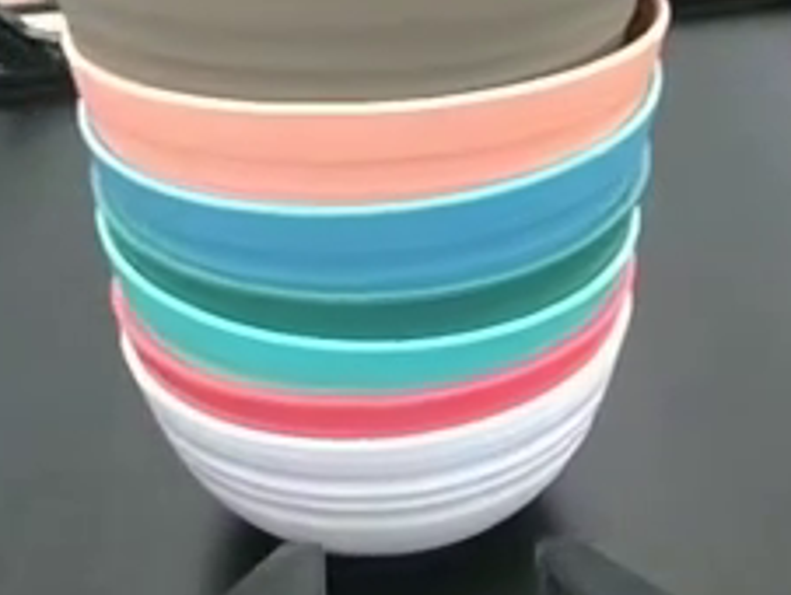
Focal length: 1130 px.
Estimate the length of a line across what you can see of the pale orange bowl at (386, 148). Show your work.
Actual size ≈ 12.6 cm
Opposite edges: (97, 132), (648, 82)
Size in the image = √((648 − 97)² + (132 − 82)²) = 553 px
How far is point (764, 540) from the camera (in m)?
0.356
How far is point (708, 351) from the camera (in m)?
0.442
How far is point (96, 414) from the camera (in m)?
0.447
